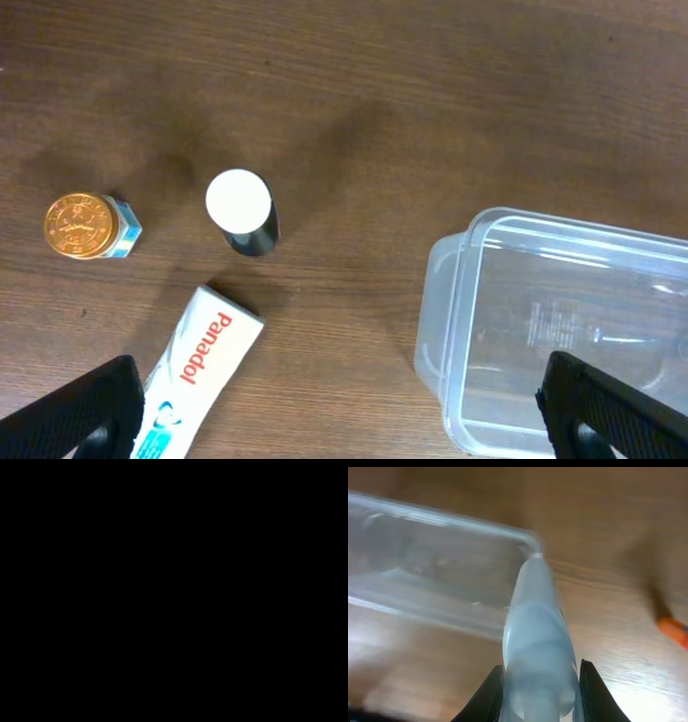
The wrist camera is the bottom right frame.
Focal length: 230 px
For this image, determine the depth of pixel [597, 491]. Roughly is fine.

0.33 m

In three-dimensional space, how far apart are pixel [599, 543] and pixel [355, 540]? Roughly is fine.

0.40 m

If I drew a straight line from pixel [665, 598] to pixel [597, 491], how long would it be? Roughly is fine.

0.19 m

